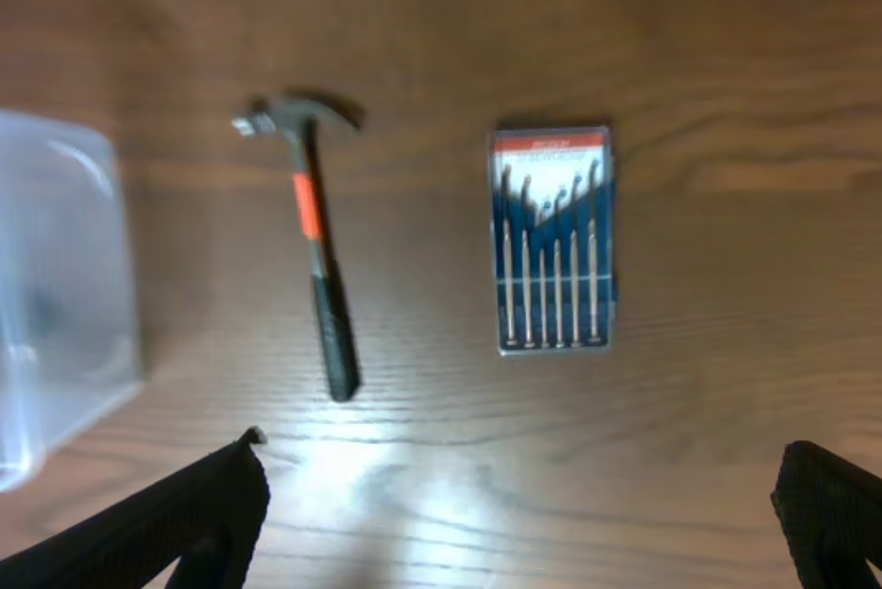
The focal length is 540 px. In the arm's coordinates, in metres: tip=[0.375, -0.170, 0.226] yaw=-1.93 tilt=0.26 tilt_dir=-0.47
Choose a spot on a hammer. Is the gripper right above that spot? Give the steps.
Hammer: pixel (284, 116)
Going straight down, the gripper lands at: (506, 282)
Error right in the picture ≈ -0.126 m
Error up in the picture ≈ 0.096 m
Picture right, in the arm's axes = (cos(yaw), sin(yaw)) = (cos(-1.93), sin(-1.93)) = (-0.352, -0.936)
Picture up, in the arm's axes = (-sin(yaw), cos(yaw)) = (0.936, -0.352)
Move = error right × picture right + error up × picture up = -0.126 × (-0.352, -0.936) + 0.096 × (0.936, -0.352) = (0.134, 0.084) m
New position = tip + move = (0.375, -0.170) + (0.134, 0.084) = (0.509, -0.086) m
Length of the move = √(0.134² + 0.084²) = 0.158 m
Lined up (within 0.02 m)? 0.158 ≥ 0.02, so no
